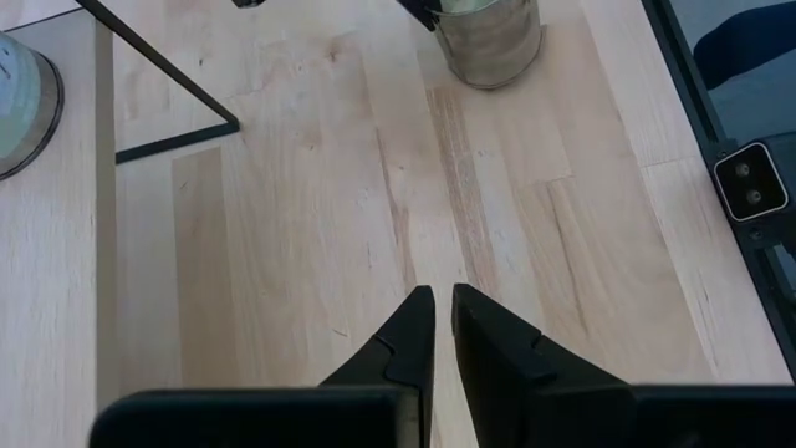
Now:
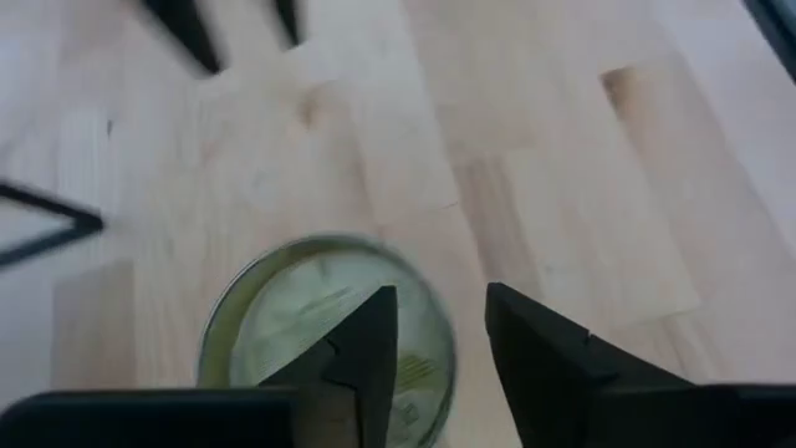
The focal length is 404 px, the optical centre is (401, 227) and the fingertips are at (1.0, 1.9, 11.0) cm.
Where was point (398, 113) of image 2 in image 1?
[393, 55]
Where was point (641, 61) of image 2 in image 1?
[557, 20]
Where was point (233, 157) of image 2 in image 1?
[283, 83]
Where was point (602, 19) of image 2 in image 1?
out of view
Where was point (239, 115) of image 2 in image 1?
[288, 54]
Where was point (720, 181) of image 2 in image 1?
[595, 101]
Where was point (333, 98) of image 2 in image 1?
[350, 44]
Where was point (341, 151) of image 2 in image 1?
[354, 80]
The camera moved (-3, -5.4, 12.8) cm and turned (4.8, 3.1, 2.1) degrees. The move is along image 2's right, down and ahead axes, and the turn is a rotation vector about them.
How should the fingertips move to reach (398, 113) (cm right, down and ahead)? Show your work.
In image 1: (393, 55)
Lens distortion: small
Without the rotation = (393, 55) rotated by (-4.8, -3.1, -2.1) degrees = (366, 94)
Disparity in x = 366 - 398 = -32 px
Pixels from centre = 366 - 401 = -35 px
Depth = (focal length × move right - pixels from centre × move ahead) / disparity = (404 × (-3) - (-35) × 12.8) / (-32) = (-1212 - (-448)) / (-32) = -764 / (-32) = 23.9 cm
Right of the camera = (x - centre x) × depth / focal length = (398 - 401) × 23.9 / 404 = -0.2 cm
Down from the camera = (y - centre y) × depth / focal length = (113 - 227) × 23.9 / 404 = -6.7 cm
From the fingertips = (right, down, depth) - fingertips = (-0.2, -6.7, 23.9) - (1.0, 1.9, 11.0) = (-1.2, -8.6, 12.9) cm
If I closed now, would that point be between the fingertips? no
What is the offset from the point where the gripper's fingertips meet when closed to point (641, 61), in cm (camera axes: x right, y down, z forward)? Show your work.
In image 1: (557, 20)
Lens distortion: small
Without the rotation = (557, 20) rotated by (-4.8, -3.1, -2.1) degrees = (520, 60)
Disparity in x = 520 - 641 = -121 px
Pixels from centre = 520 - 401 = 119 px
Depth = (focal length × move right - pixels from centre × move ahead) / disparity = (404 × (-3) - 119 × 12.8) / (-121) = (-1212 - 1523.2) / (-121) = -2735.2 / (-121) = 22.6 cm
Right of the camera ≈ 13.6 cm
Down from the camera ≈ -9.4 cm
From the fingertips = (right, down, depth) - fingertips = (13.6, -9.4, 22.6) - (1.0, 1.9, 11.0) = (12.6, -11.3, 11.6) cm
If I closed now, would that point be between the fingertips? no
